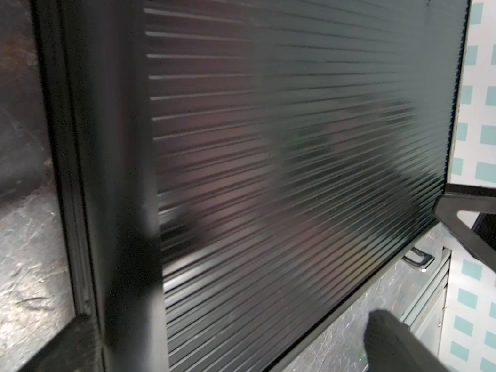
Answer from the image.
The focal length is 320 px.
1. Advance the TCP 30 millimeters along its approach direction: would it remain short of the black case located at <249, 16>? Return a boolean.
true
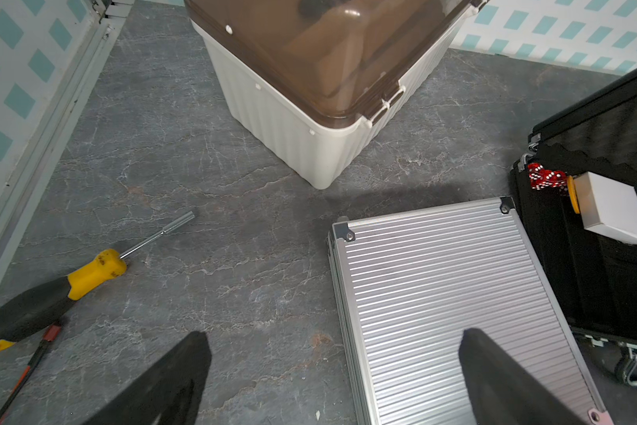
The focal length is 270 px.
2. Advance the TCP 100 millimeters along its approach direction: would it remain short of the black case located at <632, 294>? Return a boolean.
true
